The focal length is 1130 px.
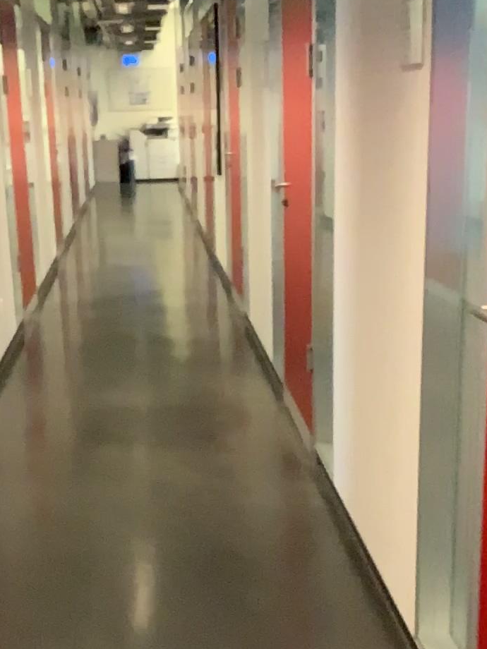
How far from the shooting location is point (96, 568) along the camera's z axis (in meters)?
3.56

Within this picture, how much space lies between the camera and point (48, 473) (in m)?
4.49

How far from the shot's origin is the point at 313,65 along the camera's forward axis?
4244 mm

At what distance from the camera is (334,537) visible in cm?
384

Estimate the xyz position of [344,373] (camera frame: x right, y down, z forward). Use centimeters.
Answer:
(30, 14, 334)

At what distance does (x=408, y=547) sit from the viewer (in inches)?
119

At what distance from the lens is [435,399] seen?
2798 mm

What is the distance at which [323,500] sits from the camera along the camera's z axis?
424 centimetres

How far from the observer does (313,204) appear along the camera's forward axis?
4.41m

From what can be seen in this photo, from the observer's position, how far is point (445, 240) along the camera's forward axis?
8.62 ft
